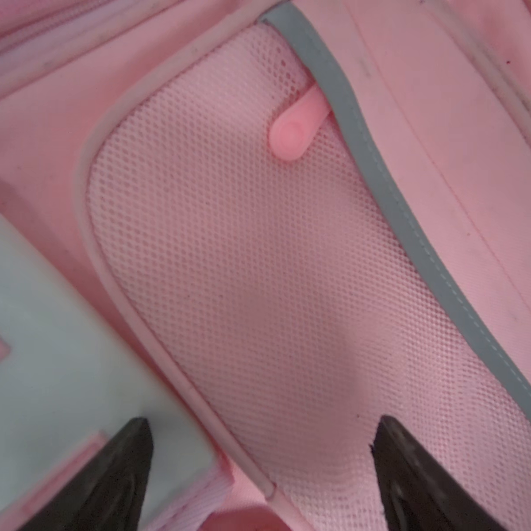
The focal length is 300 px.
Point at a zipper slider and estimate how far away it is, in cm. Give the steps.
Location: (295, 126)
Edge pixels: (273, 152), (326, 100)
Apparent size = √((326 - 273)² + (152 - 100)²) = 74 px
Physical size ≈ 2.7 cm
Depth = focal length · physical size / apparent size = 300 · 2.7 / 74 = 10.9 cm
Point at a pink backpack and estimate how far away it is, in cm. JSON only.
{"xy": [260, 224], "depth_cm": 10.6}
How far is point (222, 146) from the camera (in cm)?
10.3
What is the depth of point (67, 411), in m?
0.087
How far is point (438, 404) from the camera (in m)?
0.120
